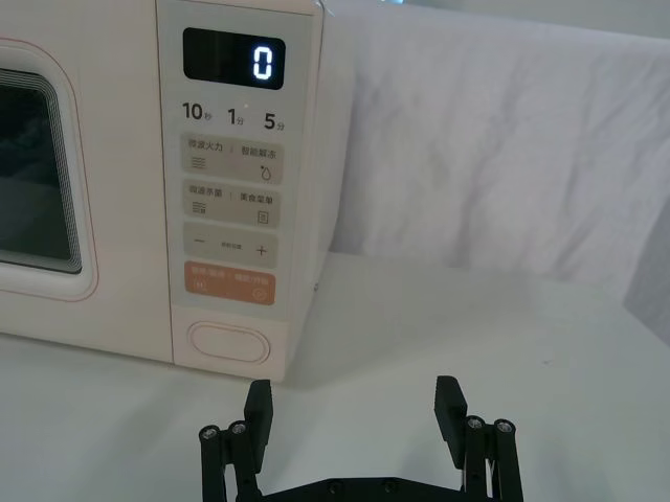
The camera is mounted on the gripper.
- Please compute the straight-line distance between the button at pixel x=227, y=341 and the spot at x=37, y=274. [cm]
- I'd say 13.8 cm.
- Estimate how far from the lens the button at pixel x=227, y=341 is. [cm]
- 27.8 cm, roughly.
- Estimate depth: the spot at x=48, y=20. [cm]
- Estimated at 20.9 cm.
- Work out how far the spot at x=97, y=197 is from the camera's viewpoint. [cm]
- I'd say 24.7 cm.
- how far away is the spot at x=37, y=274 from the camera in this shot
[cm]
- Maybe 27.8 cm.
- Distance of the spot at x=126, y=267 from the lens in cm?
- The camera is 26.4 cm from the spot at x=126, y=267.
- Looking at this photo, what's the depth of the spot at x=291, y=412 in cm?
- 28.3 cm, roughly.
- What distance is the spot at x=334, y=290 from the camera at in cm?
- Depth: 44.3 cm.
